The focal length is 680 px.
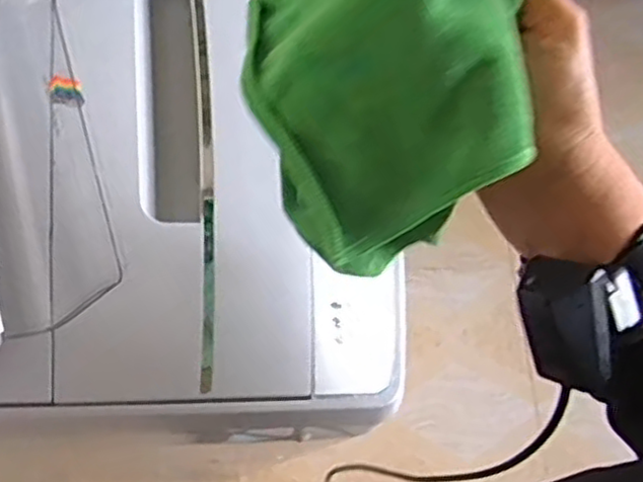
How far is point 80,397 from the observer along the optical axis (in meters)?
0.43

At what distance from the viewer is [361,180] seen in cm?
35.7

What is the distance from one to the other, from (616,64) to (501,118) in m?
1.50

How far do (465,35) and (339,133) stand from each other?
0.218 feet

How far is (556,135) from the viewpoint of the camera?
37.1 centimetres

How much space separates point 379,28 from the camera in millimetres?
328

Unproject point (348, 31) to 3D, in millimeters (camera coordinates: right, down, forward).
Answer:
(7, -93, 334)

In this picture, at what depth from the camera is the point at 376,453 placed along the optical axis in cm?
137.3

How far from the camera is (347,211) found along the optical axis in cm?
36.3

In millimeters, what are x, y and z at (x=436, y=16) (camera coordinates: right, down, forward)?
(43, -93, 324)

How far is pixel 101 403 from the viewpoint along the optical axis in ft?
1.43

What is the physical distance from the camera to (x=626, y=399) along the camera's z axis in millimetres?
404

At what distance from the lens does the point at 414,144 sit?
0.35 meters

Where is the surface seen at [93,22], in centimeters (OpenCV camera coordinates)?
(-18.1, -17.0, 53.0)

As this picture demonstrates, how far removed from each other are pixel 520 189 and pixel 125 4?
13.57 inches
